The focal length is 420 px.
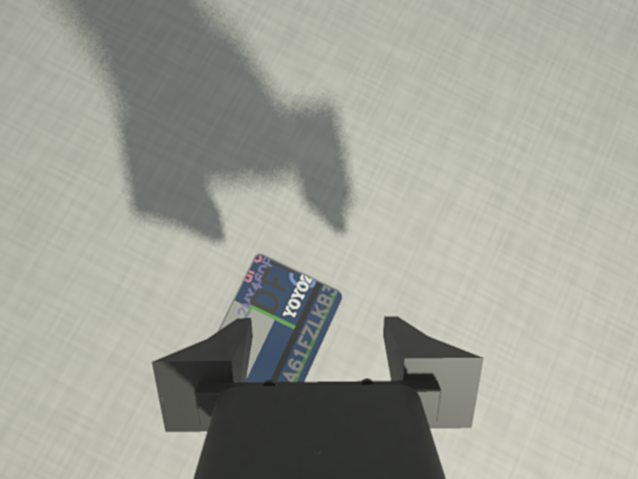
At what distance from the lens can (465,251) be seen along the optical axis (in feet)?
0.81

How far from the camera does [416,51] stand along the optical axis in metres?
0.26

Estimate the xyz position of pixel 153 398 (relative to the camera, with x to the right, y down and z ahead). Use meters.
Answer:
(-0.088, 0.085, 0.226)

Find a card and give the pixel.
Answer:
[283,320]

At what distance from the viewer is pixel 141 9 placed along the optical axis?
0.26 metres

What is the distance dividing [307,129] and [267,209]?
54 millimetres

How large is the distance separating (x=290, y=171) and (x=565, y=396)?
202mm

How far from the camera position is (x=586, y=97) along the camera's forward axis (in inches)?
10.40

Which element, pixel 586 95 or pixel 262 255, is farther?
pixel 586 95

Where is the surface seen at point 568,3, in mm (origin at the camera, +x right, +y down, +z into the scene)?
(162, -153, 273)

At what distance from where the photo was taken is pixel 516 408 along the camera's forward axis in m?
0.23

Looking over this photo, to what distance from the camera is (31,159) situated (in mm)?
241

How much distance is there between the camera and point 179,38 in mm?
255

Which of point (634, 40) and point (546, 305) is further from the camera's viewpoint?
point (634, 40)

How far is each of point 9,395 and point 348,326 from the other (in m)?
0.18

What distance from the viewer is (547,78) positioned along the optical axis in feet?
0.87
